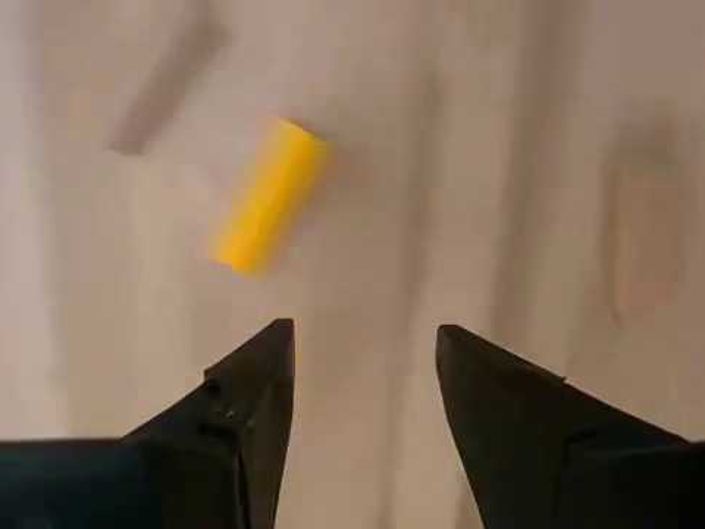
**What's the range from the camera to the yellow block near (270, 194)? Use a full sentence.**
Relative to the camera, the yellow block near (270, 194) sits at a depth of 22.8 cm.

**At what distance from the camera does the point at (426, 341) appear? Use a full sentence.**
The range from the camera to the point at (426, 341) is 26.6 cm.

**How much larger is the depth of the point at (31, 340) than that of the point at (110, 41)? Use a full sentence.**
Relative to the camera, the point at (31, 340) is deeper than the point at (110, 41) by 3.6 cm.

